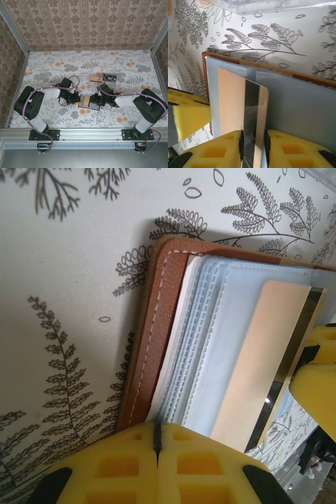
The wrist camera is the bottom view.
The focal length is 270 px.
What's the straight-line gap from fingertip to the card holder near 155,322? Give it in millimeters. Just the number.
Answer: 44
